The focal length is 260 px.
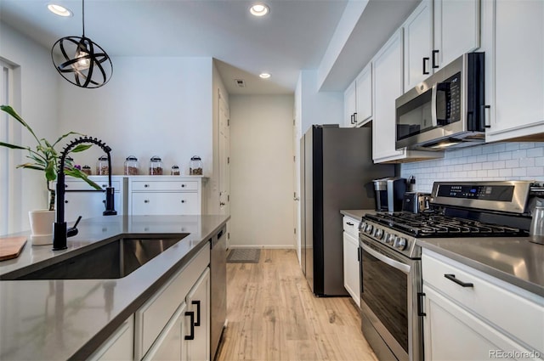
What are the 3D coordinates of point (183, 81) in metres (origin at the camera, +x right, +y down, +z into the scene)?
(-1.15, -1.29, 3.42)

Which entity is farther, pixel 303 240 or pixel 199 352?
pixel 303 240

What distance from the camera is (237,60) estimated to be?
345 cm

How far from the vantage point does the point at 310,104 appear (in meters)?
3.63

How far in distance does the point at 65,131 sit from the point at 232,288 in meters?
2.94

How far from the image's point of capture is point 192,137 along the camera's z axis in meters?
3.41

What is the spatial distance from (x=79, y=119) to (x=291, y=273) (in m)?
3.38

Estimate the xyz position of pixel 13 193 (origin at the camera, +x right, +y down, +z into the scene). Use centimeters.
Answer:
(-278, 14, 284)

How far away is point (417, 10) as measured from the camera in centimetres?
182

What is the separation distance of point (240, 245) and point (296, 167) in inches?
68.9

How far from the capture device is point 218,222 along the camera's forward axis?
1818 mm

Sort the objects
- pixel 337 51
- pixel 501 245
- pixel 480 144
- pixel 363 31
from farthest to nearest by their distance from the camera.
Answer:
pixel 337 51
pixel 363 31
pixel 480 144
pixel 501 245

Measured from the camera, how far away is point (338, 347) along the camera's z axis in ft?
6.12

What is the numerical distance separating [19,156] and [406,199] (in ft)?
13.1

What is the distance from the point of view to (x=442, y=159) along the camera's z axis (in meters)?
2.03

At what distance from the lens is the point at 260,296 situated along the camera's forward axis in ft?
9.00

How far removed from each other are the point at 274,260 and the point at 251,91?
9.32 feet

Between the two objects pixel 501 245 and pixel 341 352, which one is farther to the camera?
pixel 341 352

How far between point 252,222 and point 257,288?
1844 millimetres

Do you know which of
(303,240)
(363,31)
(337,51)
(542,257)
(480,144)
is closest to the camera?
(542,257)

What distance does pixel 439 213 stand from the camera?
1.93m

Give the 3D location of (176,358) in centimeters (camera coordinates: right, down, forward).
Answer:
(-35, 65, 97)

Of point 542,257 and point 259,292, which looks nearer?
point 542,257
